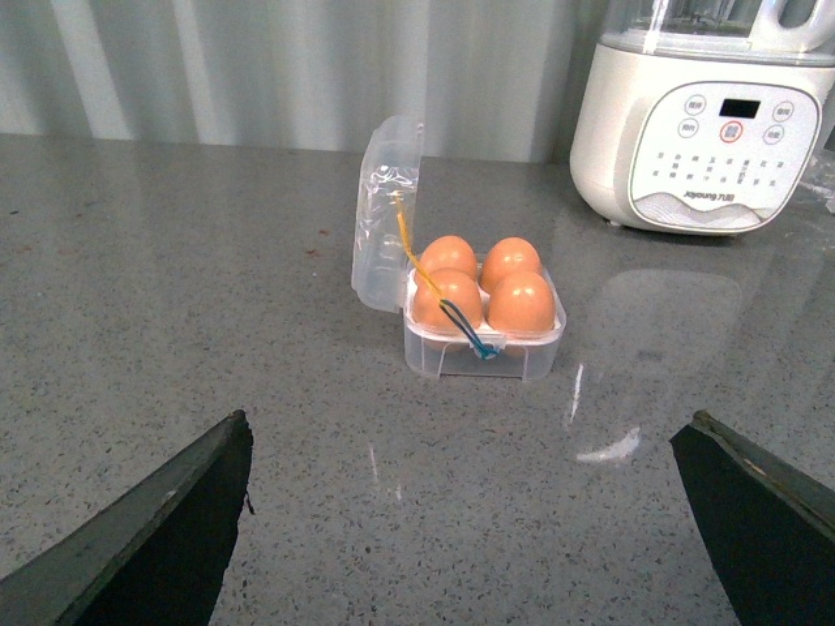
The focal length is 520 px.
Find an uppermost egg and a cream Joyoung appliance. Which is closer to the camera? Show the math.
Uppermost egg: at (512, 254), depth ≈ 35.0 cm
Cream Joyoung appliance: at (699, 123), depth ≈ 45.5 cm
Depths: 35.0 < 45.5
Answer: uppermost egg
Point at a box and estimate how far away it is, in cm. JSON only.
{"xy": [384, 286], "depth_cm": 30.4}
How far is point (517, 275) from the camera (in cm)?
32.4
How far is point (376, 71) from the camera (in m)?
0.704
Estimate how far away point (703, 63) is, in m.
0.437
